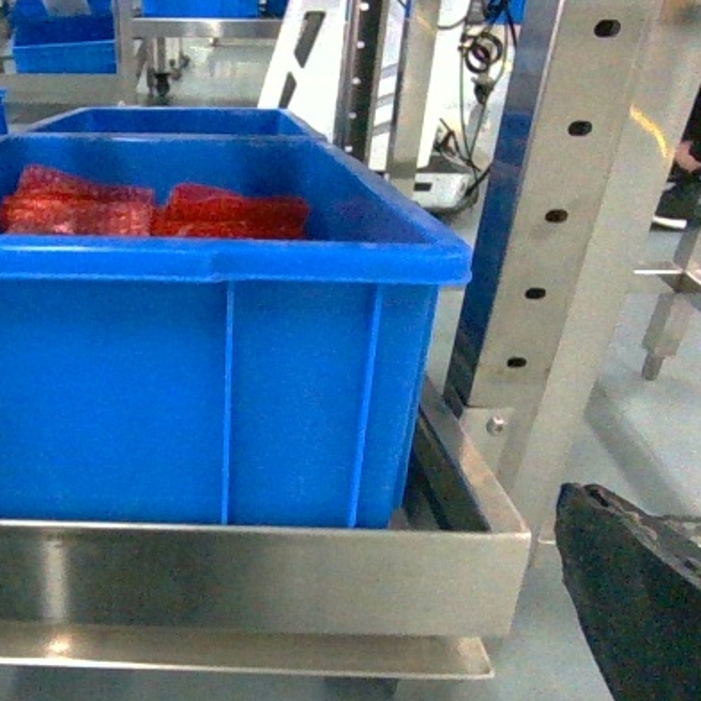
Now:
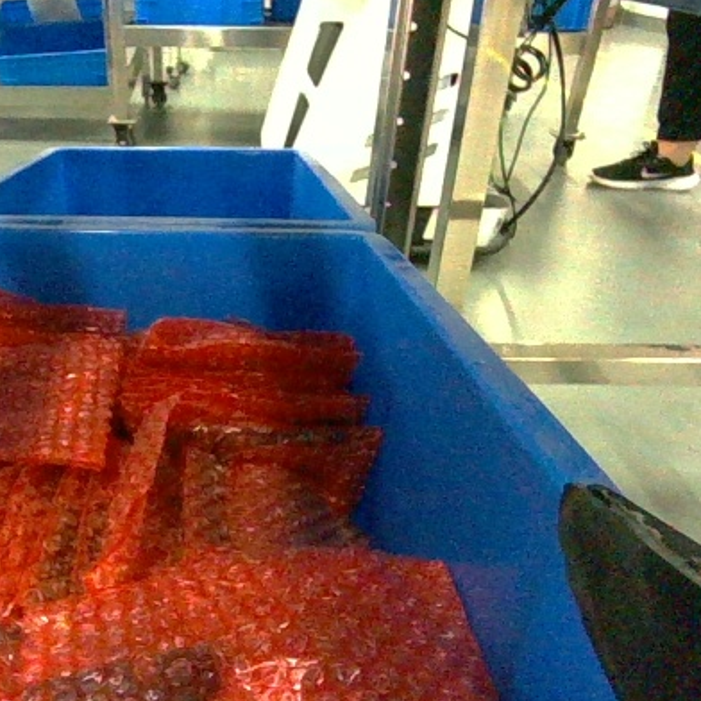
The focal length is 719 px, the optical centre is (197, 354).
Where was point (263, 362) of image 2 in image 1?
[247, 213]
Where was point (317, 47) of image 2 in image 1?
[303, 33]
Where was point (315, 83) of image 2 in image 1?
[301, 64]
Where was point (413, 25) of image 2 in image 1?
[365, 5]
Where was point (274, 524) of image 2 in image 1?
hidden
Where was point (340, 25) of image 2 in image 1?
[322, 14]
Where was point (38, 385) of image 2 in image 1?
[100, 225]
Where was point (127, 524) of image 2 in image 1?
hidden
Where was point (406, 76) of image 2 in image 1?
[359, 43]
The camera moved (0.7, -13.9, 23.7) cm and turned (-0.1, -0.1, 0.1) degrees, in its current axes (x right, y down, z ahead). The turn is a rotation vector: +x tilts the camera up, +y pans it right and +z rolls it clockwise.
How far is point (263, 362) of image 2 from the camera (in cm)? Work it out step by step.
In image 1: (247, 213)
Lens distortion: small
With the camera's turn undone = (247, 213) rotated by (0.1, 0.1, -0.1) degrees = (248, 212)
Shift in y = 212 − 362 = -150 px
Pixels from centre = 212 − 354 = -142 px
Depth = (focal length × move down − pixels from centre × move ahead) / shift = (719 × (-13.9) − (-142) × 23.7) / (-150) = (-9994.1 − (-3365.4)) / (-150) = -6628.7 / (-150) = 44.2 cm
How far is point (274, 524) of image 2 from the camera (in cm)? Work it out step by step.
In image 1: hidden, so can't triangulate
Estimated depth ≈ 35.9 cm
